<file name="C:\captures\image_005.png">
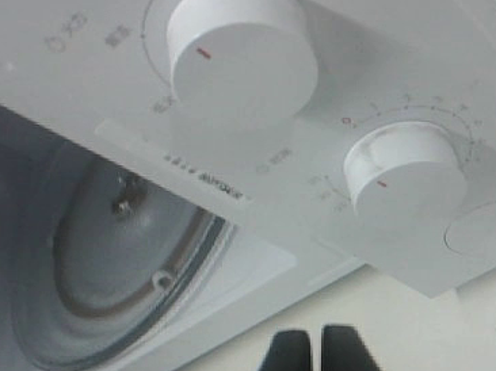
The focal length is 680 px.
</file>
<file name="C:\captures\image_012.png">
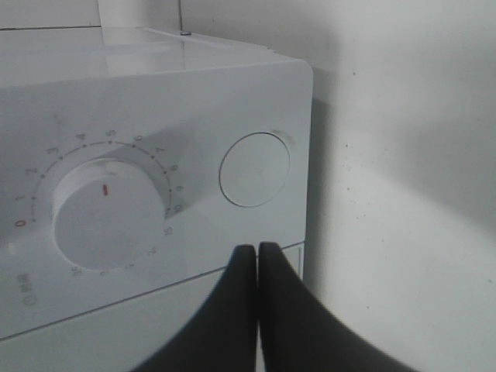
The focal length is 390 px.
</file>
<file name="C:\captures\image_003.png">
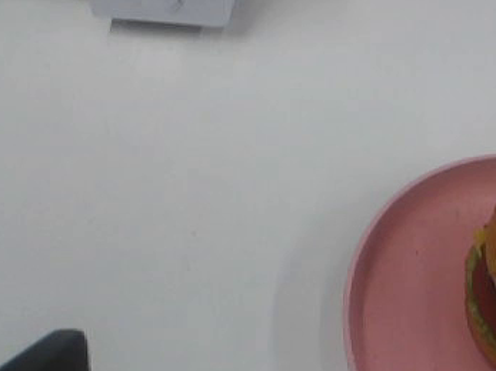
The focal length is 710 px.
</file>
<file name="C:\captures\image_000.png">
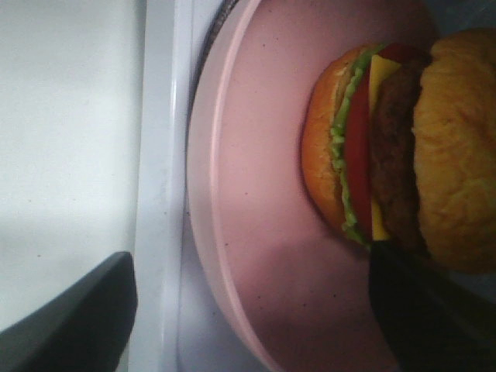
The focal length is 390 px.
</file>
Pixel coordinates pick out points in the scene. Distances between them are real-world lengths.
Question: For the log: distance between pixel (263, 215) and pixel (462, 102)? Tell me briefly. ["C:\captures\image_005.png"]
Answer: 0.080 metres or so.

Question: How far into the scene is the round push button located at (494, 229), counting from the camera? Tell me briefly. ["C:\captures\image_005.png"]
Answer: Around 0.258 metres.

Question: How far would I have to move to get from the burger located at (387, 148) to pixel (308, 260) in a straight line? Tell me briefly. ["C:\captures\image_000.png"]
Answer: Just about 0.071 metres.

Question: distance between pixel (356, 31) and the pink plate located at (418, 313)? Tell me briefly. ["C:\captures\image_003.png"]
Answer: My estimate is 0.218 metres.

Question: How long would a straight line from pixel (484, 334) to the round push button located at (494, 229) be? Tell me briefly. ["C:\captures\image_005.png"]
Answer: They're about 0.056 metres apart.

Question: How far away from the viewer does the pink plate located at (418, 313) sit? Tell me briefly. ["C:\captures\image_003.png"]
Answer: Around 0.363 metres.

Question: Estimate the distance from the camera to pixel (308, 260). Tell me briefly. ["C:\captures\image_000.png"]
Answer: Roughly 0.190 metres from the viewpoint.

